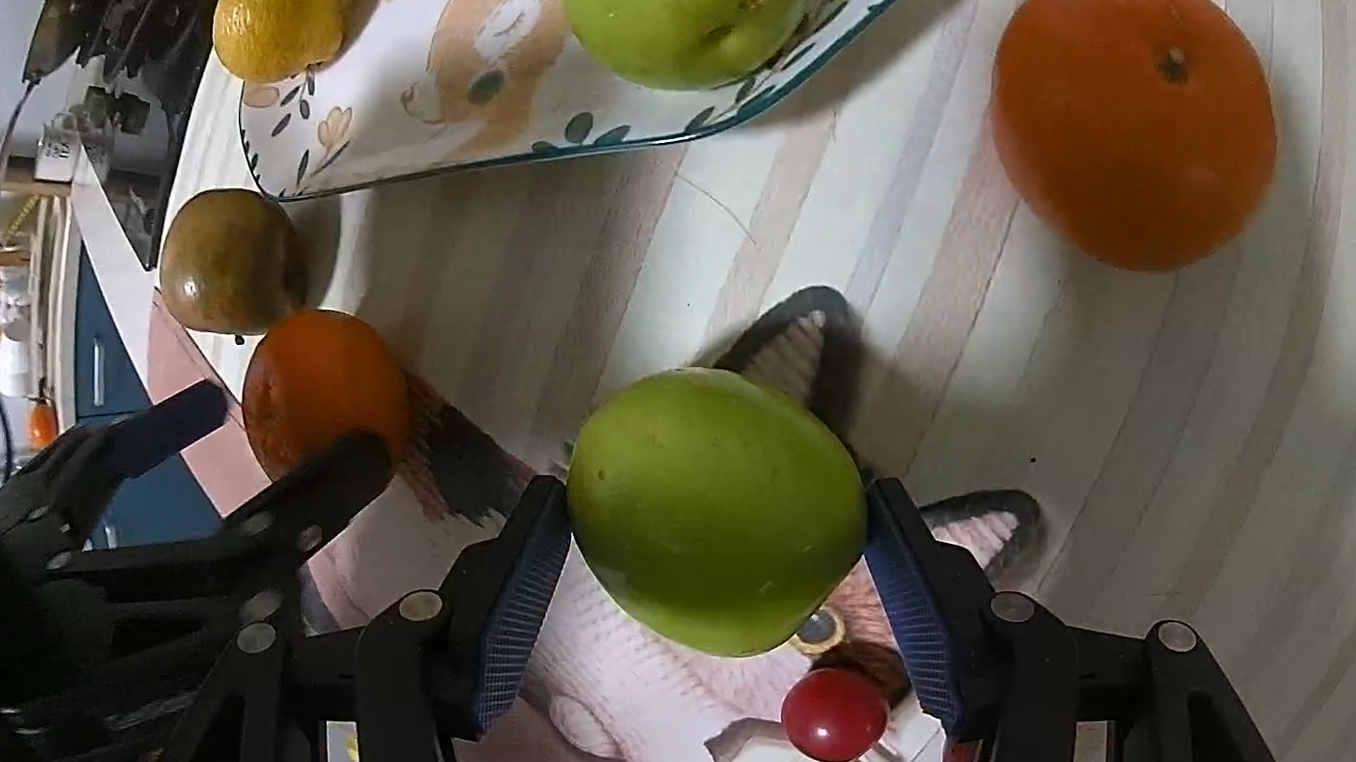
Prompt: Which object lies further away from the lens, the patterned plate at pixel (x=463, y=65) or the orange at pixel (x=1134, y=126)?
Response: the patterned plate

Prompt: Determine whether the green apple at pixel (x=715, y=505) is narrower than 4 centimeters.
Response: no

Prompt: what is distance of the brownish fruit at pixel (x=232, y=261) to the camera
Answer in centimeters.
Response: about 16.2 centimeters

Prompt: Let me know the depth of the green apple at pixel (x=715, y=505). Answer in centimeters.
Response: about 9.4 centimeters

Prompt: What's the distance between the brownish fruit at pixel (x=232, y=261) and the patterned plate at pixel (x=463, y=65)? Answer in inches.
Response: about 4.3 inches

